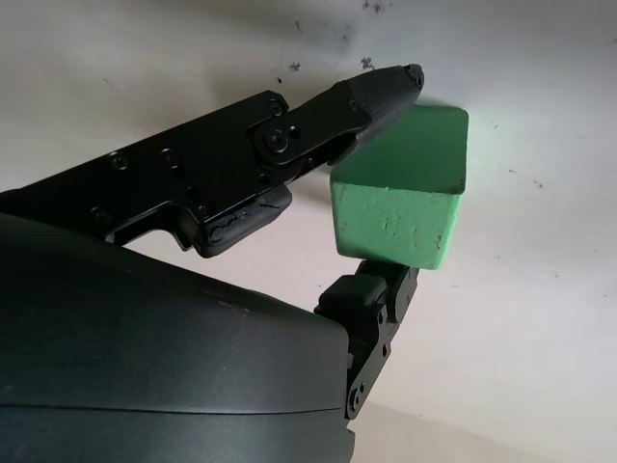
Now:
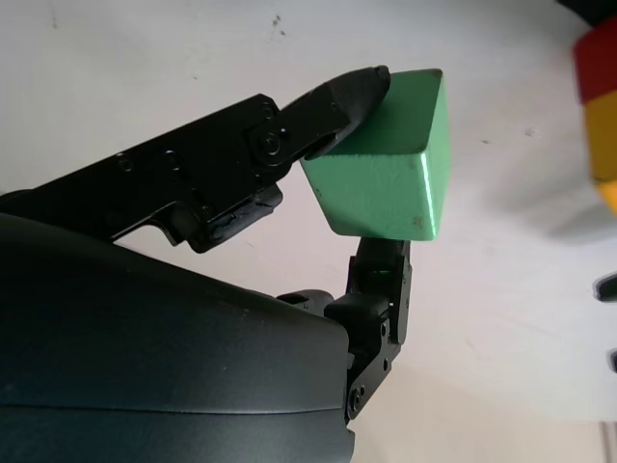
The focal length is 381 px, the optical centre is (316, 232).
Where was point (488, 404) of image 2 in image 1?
out of view
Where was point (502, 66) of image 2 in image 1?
out of view
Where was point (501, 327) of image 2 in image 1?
out of view
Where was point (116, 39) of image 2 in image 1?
hidden
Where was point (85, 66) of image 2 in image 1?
hidden
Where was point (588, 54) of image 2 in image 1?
out of view
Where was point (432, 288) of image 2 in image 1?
[561, 378]
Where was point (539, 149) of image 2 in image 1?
out of view
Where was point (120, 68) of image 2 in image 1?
hidden
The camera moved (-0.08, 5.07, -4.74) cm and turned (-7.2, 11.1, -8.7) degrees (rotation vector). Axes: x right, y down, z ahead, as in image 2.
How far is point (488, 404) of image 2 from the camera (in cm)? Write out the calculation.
In image 1: out of view, so can't triangulate
Estimated depth ≈ 81.5 cm
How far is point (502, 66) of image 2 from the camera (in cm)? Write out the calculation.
In image 1: out of view, so can't triangulate
Estimated depth ≈ 20.6 cm
